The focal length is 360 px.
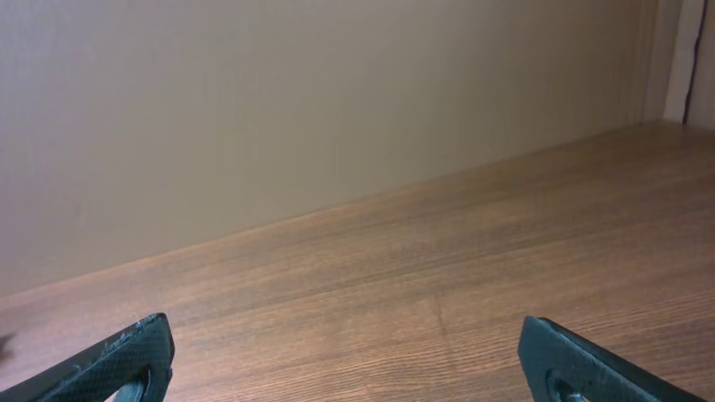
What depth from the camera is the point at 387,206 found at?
0.582 meters

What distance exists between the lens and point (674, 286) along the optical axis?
1.010ft

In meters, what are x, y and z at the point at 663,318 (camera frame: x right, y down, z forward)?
(0.245, 0.094, 0.284)

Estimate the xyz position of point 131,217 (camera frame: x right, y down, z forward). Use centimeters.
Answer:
(-38.1, 3.0, 61.5)

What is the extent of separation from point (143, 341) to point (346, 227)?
18.60 inches

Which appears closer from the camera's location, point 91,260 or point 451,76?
point 451,76

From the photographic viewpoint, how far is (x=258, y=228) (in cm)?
63.0

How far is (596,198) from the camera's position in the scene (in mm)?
452

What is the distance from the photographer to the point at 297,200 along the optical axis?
621mm

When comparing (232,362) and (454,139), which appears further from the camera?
(454,139)

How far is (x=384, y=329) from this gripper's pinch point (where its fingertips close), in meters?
0.272

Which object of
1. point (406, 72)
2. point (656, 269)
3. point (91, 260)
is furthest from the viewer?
point (91, 260)

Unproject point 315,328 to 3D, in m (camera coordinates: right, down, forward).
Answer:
(-0.040, 0.134, 0.375)

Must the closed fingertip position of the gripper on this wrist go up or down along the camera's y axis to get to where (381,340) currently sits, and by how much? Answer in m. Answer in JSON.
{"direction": "down", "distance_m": 0.097}

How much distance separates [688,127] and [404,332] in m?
0.567

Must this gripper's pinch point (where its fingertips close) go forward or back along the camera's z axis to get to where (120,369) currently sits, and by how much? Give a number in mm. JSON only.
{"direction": "back", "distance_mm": 22}

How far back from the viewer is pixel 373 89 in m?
0.547

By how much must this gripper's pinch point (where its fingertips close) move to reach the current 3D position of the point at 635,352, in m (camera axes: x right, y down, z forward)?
(0.209, 0.078, 0.172)

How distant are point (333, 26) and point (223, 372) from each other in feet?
1.477

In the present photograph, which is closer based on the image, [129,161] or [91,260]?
[129,161]

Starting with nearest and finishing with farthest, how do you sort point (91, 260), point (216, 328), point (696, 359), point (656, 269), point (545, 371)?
point (545, 371) → point (696, 359) → point (656, 269) → point (216, 328) → point (91, 260)

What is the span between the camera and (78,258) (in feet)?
2.110

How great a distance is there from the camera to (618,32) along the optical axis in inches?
21.07

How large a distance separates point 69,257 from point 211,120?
1.241 ft

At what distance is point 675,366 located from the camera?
0.250 m

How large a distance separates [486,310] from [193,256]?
47.3 cm

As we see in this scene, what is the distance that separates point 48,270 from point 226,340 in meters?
0.486
